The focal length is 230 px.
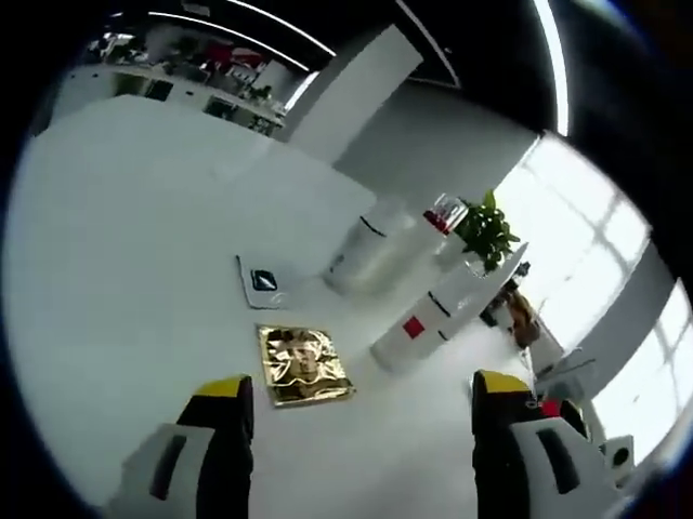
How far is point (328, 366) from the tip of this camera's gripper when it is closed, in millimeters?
28

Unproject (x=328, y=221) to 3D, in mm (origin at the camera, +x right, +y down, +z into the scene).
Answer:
(-45, -79, 346)

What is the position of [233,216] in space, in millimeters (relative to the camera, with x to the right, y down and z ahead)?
(-121, -54, 195)

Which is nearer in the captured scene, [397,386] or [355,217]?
[397,386]

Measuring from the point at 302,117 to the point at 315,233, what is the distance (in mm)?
2554

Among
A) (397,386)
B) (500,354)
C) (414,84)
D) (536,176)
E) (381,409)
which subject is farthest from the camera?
(414,84)

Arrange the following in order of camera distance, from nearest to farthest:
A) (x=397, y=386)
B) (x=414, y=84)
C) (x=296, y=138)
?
1. (x=397, y=386)
2. (x=296, y=138)
3. (x=414, y=84)

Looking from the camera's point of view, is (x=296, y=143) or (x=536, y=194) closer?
(x=536, y=194)

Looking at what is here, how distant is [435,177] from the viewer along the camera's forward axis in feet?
8.07

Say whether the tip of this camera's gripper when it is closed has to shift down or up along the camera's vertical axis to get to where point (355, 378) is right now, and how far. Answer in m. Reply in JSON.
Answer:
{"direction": "down", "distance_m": 0.024}

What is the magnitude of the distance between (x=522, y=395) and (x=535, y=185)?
2525 millimetres

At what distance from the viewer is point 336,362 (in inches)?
5.89

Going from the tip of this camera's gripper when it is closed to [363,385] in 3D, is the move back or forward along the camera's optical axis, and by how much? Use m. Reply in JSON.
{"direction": "forward", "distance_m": 0.024}

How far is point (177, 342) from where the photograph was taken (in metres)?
0.09

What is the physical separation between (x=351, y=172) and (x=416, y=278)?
3416 mm

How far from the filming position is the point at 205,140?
0.947 feet

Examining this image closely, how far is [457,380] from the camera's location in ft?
0.75

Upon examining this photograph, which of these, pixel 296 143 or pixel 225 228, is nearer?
pixel 225 228

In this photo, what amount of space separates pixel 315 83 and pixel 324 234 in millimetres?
2947

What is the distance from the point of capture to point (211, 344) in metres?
0.10

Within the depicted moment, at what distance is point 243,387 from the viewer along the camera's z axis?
0.271 feet

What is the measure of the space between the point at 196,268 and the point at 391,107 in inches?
160.14

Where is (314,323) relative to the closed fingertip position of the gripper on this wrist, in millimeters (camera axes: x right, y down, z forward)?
(-30, -12, 42)

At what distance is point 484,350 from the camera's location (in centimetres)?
36.5

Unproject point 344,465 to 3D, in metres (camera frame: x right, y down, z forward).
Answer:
(-0.007, 0.104, 0.091)

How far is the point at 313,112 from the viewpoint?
204.7 centimetres

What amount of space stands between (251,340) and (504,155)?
9.122 feet
